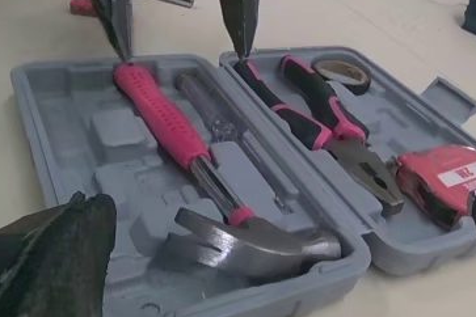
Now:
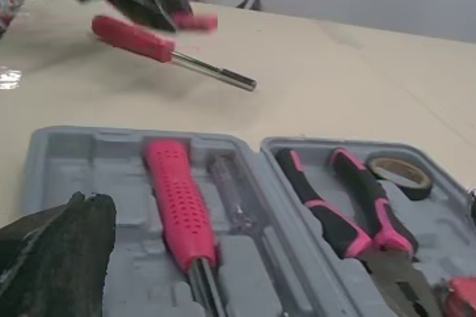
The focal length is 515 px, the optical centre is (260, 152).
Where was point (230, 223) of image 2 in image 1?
[211, 133]
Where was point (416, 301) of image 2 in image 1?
[375, 176]
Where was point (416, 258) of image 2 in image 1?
[368, 143]
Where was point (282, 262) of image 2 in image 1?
[265, 159]
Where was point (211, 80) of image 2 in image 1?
[150, 0]
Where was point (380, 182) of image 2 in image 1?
[329, 83]
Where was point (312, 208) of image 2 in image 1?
[278, 112]
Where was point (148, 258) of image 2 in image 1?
[152, 170]
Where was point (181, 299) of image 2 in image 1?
[191, 198]
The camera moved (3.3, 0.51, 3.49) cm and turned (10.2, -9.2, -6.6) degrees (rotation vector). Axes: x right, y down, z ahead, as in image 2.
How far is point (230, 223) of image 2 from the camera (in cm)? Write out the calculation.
In image 1: (211, 133)
Lens distortion: small
With the camera's turn undone = (211, 133) rotated by (-10.2, 9.2, 6.6) degrees = (291, 224)
Disparity in x = 291 − 230 = 61 px
Pixels from centre = 291 − 260 = 31 px
Depth = (focal length × move right − pixels from centre × move ahead) ÷ disparity = (515 × 3.3 − 31 × 3.49) ÷ 61 = (1699.5 − 108.19) ÷ 61 = 1591.31 ÷ 61 = 26.1 cm
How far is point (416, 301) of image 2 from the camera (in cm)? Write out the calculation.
In image 1: (375, 176)
Lens distortion: small
With the camera's turn undone = (375, 176) rotated by (-10.2, 9.2, 6.6) degrees = (461, 293)
Disparity in x = 461 − 416 = 45 px
Pixels from centre = 461 − 260 = 201 px
Depth = (focal length × move right − pixels from centre × move ahead) ÷ disparity = (515 × 3.3 − 201 × 3.49) ÷ 45 = (1699.5 − 701.49) ÷ 45 = 998.01 ÷ 45 = 22.2 cm
